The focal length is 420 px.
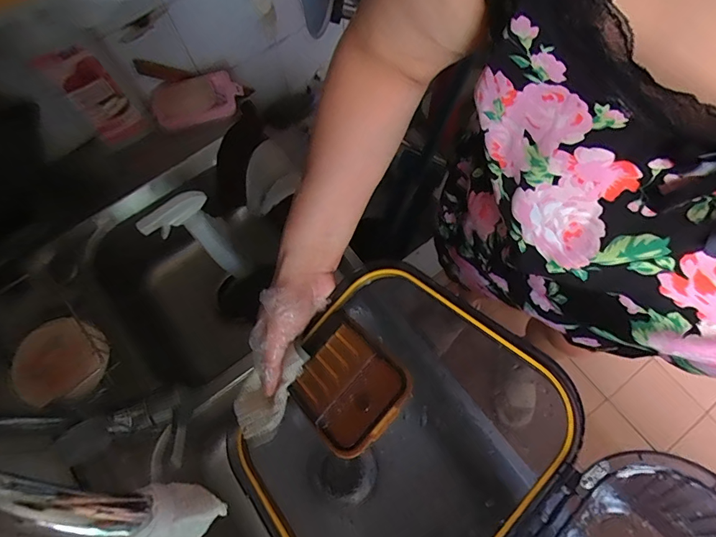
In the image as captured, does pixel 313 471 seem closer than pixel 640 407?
Yes

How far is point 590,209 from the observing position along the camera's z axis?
25.4 cm

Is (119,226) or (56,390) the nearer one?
(56,390)

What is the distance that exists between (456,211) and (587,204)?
40.5 cm

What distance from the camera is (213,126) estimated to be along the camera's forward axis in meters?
0.696

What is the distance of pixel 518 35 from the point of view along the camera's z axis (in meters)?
0.203

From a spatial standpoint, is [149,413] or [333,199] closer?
[333,199]

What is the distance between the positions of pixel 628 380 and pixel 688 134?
1.370 m

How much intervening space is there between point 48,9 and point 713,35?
510mm

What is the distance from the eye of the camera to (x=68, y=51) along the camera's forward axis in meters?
0.493

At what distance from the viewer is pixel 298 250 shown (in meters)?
0.383

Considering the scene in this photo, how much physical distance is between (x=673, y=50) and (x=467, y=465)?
0.679 metres

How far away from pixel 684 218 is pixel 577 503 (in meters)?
0.178

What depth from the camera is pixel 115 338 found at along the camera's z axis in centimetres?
65.2

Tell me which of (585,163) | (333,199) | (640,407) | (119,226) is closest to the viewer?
(585,163)

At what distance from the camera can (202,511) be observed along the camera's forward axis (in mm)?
257

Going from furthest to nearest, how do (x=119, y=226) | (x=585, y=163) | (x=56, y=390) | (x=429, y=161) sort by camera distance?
1. (x=429, y=161)
2. (x=119, y=226)
3. (x=56, y=390)
4. (x=585, y=163)

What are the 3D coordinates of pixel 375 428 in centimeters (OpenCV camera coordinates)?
(1.5, 13.4, 35.1)

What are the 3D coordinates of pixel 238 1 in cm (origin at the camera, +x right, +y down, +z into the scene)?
(-20.0, -44.7, 70.0)

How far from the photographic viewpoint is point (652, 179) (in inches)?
8.75

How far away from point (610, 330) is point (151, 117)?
680mm

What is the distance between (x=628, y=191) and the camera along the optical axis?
235mm

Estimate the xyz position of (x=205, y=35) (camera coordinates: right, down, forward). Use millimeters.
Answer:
(-271, -414, 742)
